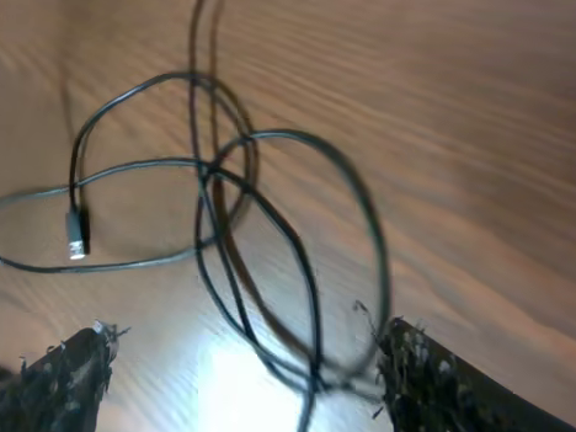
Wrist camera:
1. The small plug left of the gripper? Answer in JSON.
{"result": true}
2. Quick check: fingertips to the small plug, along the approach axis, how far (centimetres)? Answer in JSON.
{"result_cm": 23.3}
